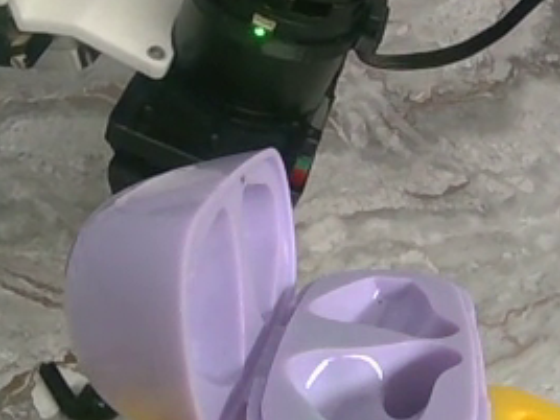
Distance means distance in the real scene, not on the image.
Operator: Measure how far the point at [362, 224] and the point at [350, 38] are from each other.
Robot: 149 millimeters or so.
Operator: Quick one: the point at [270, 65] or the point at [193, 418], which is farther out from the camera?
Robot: The more distant is the point at [270, 65].
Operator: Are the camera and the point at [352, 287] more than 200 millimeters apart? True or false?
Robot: false
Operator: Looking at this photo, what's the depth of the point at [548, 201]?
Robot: 431 millimeters or so.
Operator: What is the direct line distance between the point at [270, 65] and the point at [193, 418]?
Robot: Roughly 195 millimeters in a straight line.
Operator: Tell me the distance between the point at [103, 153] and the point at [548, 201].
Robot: I get 230 millimeters.
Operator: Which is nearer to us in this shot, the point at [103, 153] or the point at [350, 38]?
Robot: The point at [350, 38] sits closer.
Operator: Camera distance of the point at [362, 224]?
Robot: 390 millimeters from the camera.
